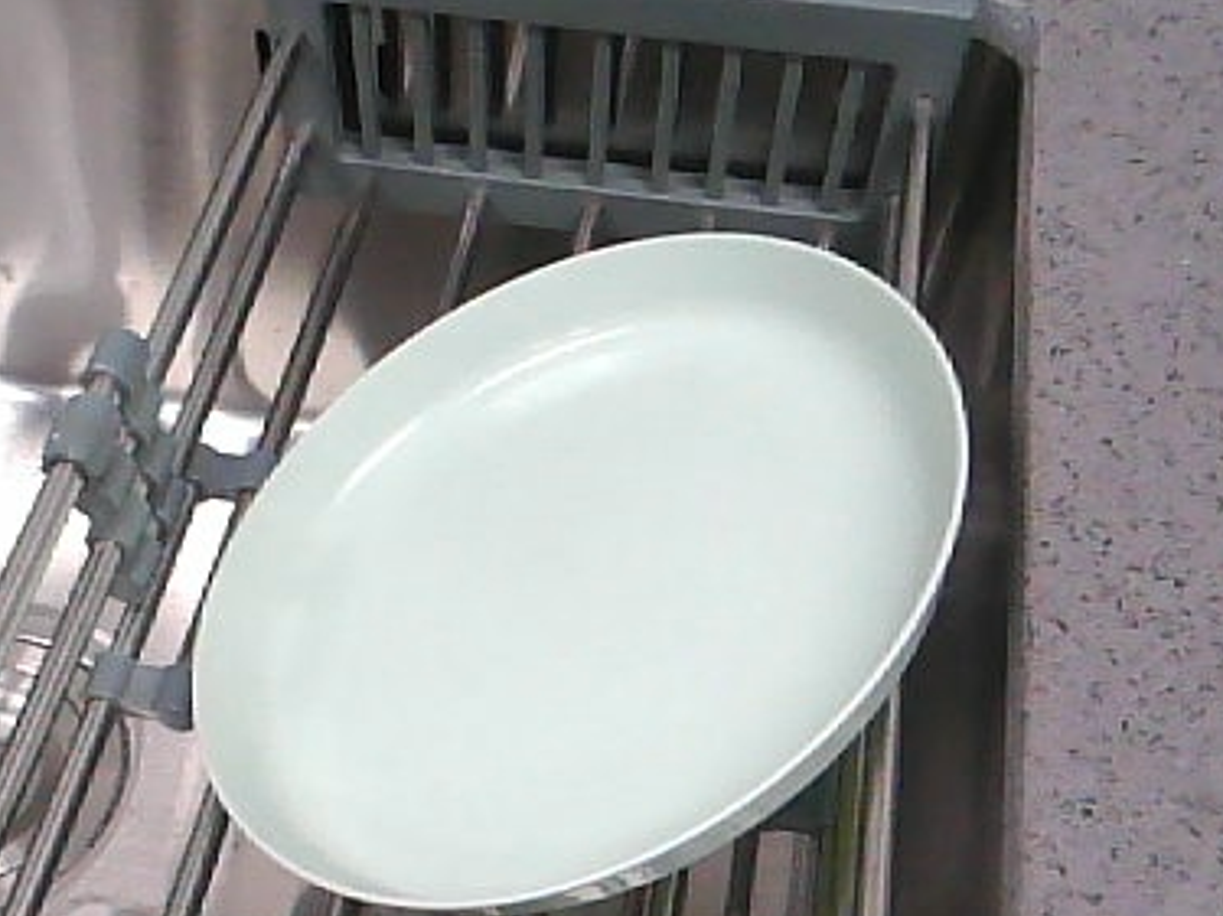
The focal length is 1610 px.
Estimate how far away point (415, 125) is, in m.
0.465
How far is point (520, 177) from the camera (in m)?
0.467
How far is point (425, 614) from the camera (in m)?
0.376
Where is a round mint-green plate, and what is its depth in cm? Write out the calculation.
Pixel: (595, 568)
Edge pixels: (239, 822), (933, 336)
Size in pixels = √((933 − 239)² + (822 − 336)²) = 847 px
True size ≈ 17.4 cm
Depth = focal length × true size ÷ size in pixels = 1610 × 17.4 ÷ 847 = 33.1 cm
